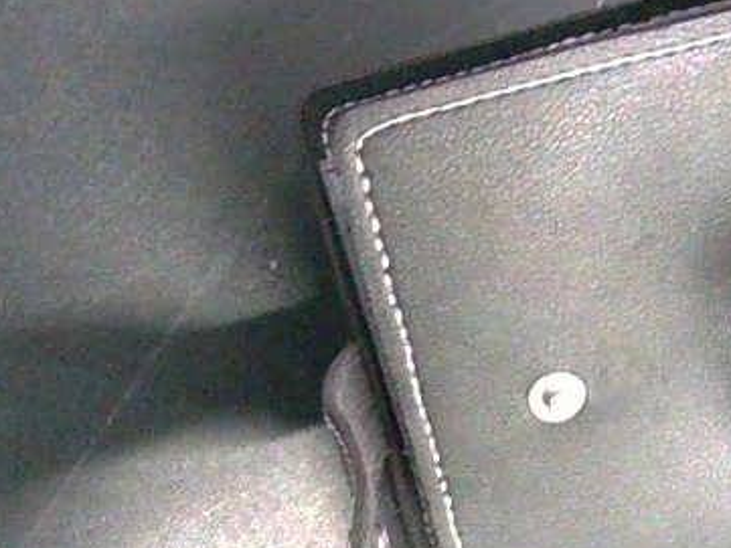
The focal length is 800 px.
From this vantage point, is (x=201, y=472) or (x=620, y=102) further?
(x=201, y=472)

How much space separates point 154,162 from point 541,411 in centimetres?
7.6

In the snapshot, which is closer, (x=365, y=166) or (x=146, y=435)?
(x=365, y=166)

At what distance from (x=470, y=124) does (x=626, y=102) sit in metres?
0.023

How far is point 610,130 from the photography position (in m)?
0.116

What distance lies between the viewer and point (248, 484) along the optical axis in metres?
0.140

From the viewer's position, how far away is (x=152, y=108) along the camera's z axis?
135 mm

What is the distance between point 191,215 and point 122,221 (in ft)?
0.038

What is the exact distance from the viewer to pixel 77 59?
0.130m

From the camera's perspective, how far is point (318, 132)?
0.111 metres

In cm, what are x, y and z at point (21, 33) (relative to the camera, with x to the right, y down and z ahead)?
(-5.3, -3.7, 12.6)

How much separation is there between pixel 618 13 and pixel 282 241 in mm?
66

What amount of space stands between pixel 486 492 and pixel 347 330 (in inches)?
1.58

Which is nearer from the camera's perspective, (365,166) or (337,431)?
(365,166)

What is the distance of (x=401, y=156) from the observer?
0.111 m

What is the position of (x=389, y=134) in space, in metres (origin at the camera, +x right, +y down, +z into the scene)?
(0.003, -0.019, 0.110)

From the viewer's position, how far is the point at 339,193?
4.39 inches

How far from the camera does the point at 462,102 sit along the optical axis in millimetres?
110

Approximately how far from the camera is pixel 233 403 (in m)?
0.139

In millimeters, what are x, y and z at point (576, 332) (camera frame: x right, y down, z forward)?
(33, 9, 124)
